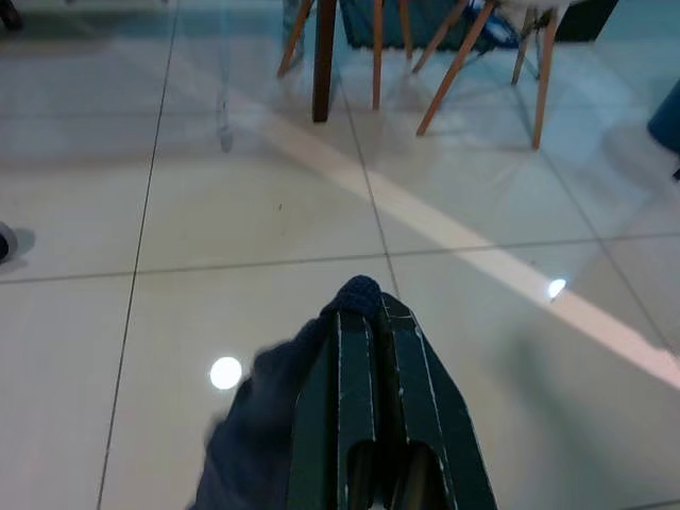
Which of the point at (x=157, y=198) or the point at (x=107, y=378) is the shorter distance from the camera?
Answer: The point at (x=107, y=378)
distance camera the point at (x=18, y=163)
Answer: Roughly 106.1 cm
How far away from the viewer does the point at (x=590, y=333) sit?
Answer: Roughly 94.9 cm
